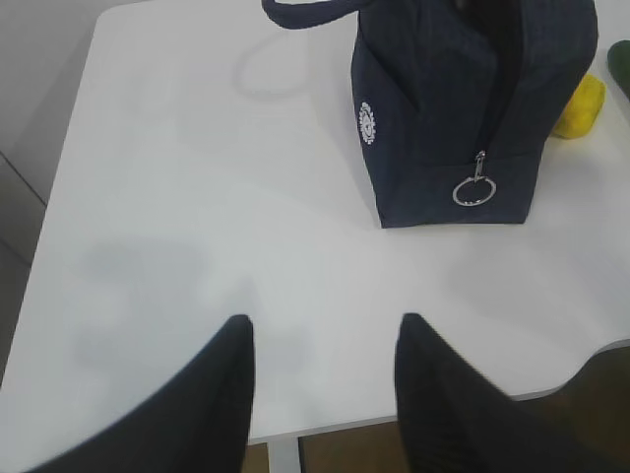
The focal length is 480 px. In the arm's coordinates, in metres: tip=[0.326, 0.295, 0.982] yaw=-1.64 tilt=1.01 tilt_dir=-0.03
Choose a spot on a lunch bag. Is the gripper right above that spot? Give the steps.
Lunch bag: at (463, 107)
Where the gripper would land: below the picture
Gap right in the picture ≈ 0.082 m
Gap up in the picture ≈ 0.197 m
Picture right, in the arm's axes = (cos(yaw), sin(yaw)) = (cos(-1.64), sin(-1.64)) = (-0.069, -0.998)
Picture up, in the arm's axes = (-sin(yaw), cos(yaw)) = (0.998, -0.069)
Move = gap right × picture right + gap up × picture up = 0.082 × (-0.069, -0.998) + 0.197 × (0.998, -0.069) = (0.191, -0.095) m
New position = tip + move = (0.326, 0.295) + (0.191, -0.095) = (0.517, 0.200) m
Distance to move = √(0.191² + (-0.095)²) = 0.213 m
Lined up (within 0.02 m)? 0.213 ≥ 0.02, so no
